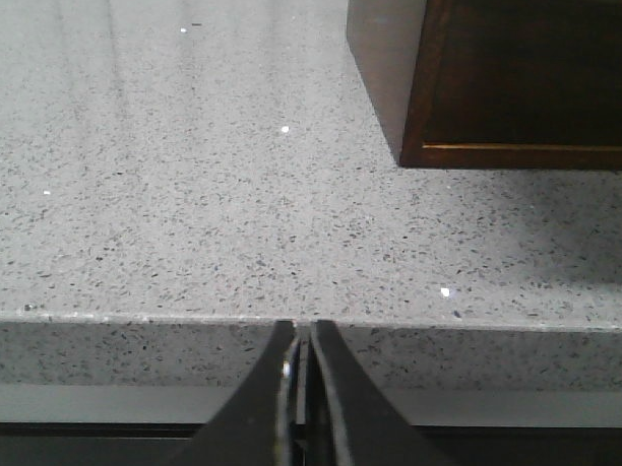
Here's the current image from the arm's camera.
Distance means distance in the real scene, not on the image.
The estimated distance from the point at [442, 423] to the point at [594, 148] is 169 mm.
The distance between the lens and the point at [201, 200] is 240 mm.
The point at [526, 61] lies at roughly 242 mm from the camera.
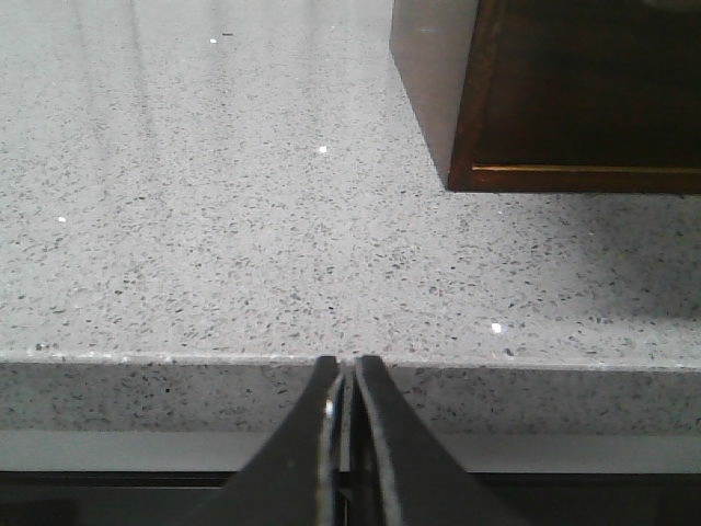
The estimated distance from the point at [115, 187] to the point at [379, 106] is 179 mm.
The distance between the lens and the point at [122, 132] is 312 mm.
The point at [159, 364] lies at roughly 176 mm from the camera.
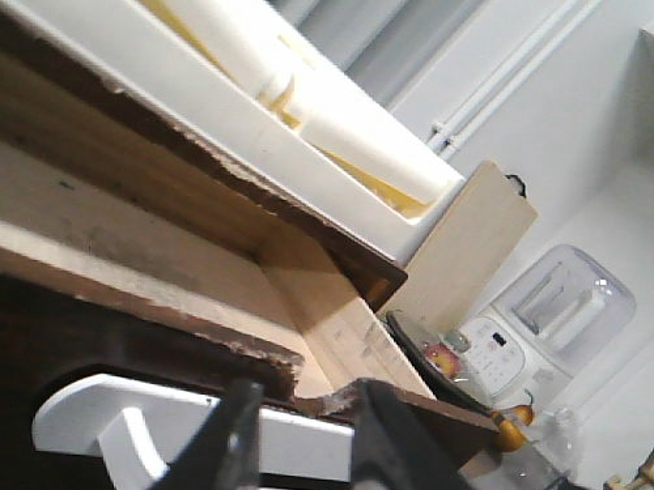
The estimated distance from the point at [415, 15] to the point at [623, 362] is 938 mm.
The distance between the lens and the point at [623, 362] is 1508 mm.
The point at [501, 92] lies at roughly 1238 mm from the camera.
